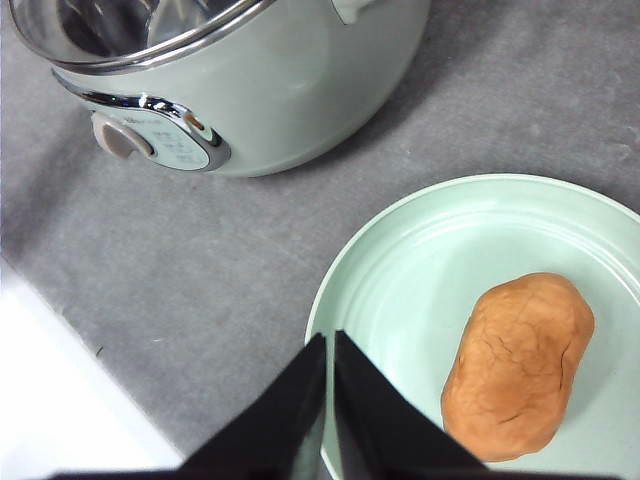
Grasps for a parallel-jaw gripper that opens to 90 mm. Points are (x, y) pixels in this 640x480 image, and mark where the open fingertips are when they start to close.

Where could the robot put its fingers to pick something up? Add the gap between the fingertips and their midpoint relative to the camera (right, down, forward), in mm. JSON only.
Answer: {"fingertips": [[444, 328], [595, 396]], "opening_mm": 71, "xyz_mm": [89, 58, 217]}

